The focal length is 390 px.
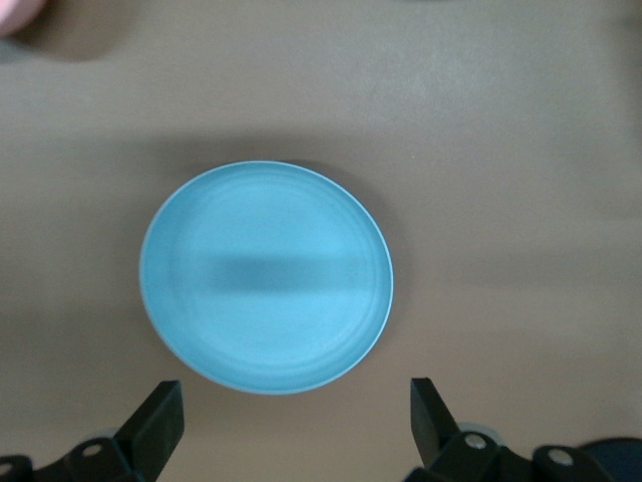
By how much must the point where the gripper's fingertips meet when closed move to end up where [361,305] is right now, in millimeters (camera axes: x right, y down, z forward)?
(42, -8, 158)

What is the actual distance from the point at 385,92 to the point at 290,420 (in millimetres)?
299

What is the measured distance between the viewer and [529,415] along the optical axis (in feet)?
1.187

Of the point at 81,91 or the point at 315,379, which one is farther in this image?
the point at 315,379

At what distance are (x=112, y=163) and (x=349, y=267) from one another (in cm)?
20.3

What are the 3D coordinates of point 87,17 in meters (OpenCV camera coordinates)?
(-0.165, -0.158, 0.269)

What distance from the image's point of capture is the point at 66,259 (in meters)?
0.322

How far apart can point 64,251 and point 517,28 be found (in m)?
0.387

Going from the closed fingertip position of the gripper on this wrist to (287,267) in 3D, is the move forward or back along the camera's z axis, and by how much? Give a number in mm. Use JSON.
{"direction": "forward", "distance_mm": 153}

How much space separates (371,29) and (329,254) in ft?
0.547

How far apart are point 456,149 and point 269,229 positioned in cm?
15.7

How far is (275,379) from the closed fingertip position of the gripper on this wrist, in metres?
0.185

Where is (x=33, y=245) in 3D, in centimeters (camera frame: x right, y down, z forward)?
(-24.1, 0.2, 31.9)

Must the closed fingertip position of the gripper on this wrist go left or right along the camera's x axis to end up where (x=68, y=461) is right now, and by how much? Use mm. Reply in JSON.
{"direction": "left", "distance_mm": 55}

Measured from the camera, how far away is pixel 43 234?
1.037 ft

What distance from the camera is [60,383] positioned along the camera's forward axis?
1.167ft

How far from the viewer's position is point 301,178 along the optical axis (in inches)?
11.44

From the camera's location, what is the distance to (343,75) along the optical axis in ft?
0.914

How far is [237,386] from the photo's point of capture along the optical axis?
0.334 metres

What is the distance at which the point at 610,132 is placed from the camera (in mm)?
287

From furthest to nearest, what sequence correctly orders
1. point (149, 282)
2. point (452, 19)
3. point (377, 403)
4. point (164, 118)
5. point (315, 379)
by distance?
point (377, 403) > point (315, 379) > point (149, 282) > point (164, 118) > point (452, 19)

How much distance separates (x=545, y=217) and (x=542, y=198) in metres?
0.016

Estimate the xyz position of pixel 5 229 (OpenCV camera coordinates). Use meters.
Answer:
(-0.261, -0.011, 0.315)

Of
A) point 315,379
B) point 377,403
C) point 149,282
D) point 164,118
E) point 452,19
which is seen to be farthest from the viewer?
point 377,403

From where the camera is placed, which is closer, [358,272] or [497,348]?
[358,272]

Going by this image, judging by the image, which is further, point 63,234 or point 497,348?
point 497,348

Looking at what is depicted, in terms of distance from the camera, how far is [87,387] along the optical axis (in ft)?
1.171
